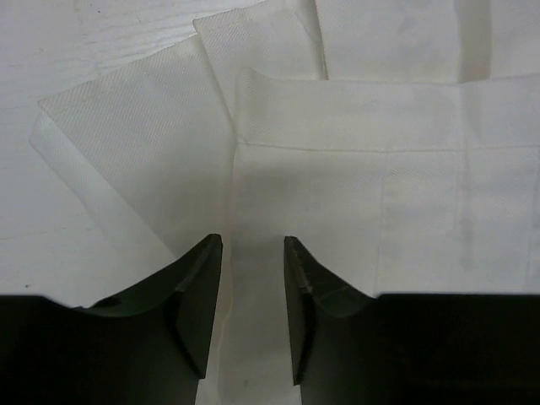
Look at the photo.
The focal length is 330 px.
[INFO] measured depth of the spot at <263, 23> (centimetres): 16
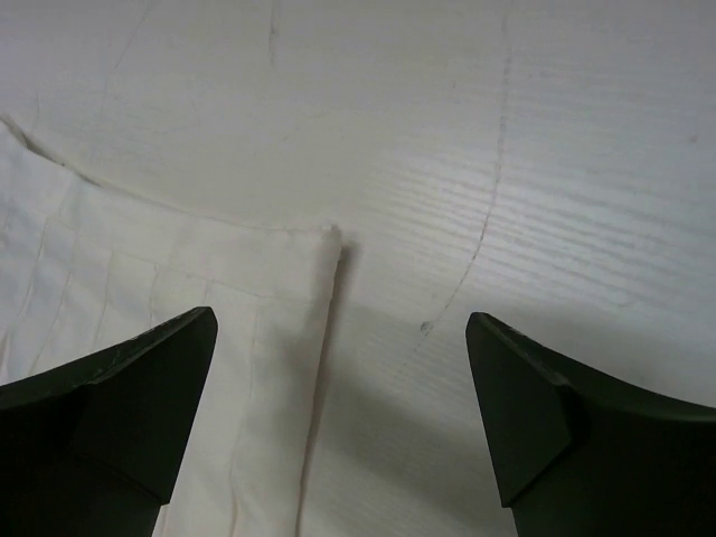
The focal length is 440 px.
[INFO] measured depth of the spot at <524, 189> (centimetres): 16
